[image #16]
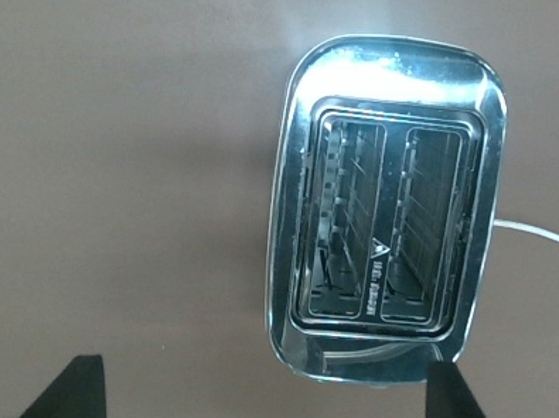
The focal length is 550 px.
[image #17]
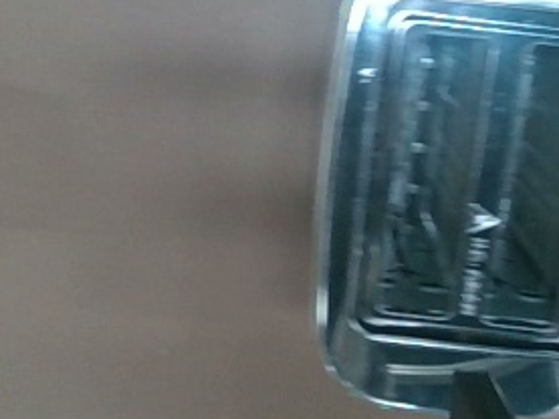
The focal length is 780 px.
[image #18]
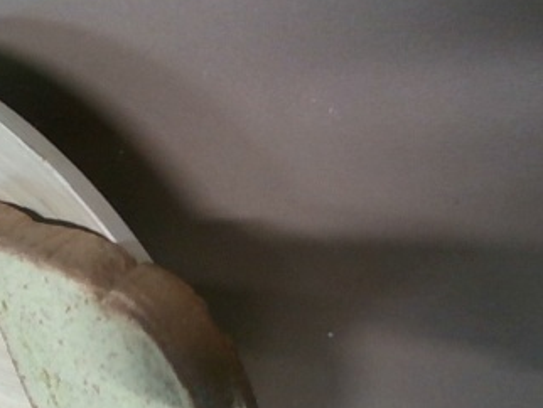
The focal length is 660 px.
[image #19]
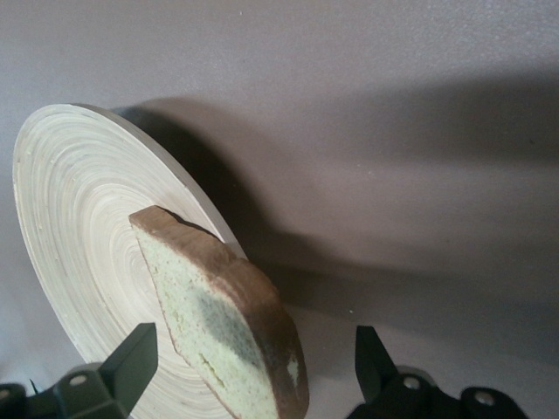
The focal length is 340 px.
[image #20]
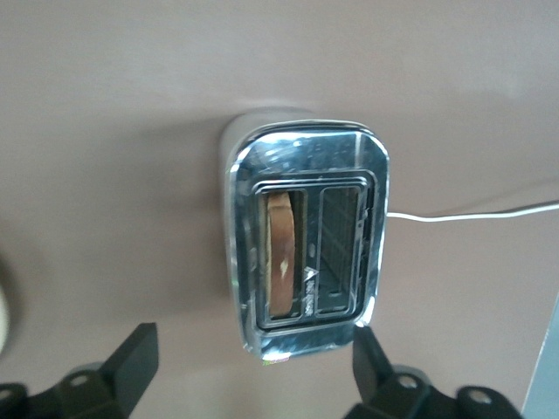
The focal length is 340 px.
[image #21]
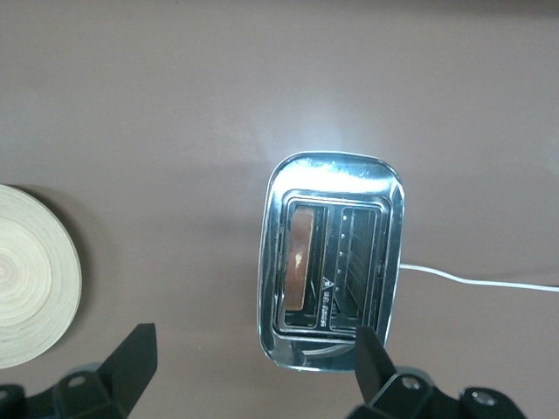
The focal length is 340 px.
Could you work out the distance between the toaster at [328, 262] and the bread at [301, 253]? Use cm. 3.3 cm
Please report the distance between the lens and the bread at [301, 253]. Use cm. 37.7 cm
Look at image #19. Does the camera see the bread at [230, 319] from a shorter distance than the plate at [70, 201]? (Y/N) Y
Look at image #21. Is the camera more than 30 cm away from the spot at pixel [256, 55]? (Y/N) Y
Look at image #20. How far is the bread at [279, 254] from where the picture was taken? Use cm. 31.2 cm
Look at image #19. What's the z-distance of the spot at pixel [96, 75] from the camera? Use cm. 25.3 cm
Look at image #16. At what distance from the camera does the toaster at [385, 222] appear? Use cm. 38.3 cm
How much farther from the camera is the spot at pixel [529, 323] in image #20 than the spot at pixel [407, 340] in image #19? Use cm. 53.0 cm
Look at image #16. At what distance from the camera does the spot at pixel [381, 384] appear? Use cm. 41.6 cm
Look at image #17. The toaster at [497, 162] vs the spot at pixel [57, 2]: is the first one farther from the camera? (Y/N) N
